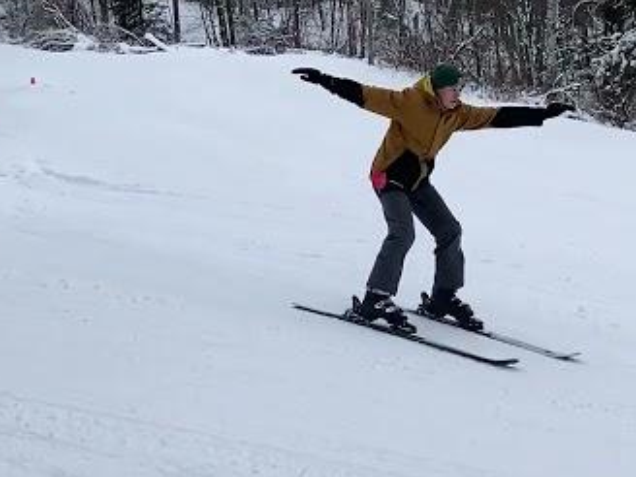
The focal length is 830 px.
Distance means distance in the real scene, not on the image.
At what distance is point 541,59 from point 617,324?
62.8ft

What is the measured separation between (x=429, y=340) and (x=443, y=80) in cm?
159

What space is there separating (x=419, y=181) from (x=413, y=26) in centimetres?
2117

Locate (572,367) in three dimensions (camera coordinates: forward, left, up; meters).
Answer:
(5.00, -1.46, -0.74)

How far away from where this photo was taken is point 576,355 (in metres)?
5.18

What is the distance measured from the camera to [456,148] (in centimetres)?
1096

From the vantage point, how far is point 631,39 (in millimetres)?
16784

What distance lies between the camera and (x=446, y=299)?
5612 mm

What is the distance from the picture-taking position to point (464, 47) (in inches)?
726

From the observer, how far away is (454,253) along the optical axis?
5539 mm

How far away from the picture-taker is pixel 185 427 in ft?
11.7

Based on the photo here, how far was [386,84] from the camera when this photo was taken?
15674mm

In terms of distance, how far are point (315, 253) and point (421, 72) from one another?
1084 cm

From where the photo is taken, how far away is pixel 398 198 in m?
5.30

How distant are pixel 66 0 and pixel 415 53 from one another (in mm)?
10906

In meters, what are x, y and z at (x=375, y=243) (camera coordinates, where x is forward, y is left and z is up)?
(7.39, -0.50, -0.04)

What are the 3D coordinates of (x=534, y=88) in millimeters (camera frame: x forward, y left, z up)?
(17144, -4407, 3088)
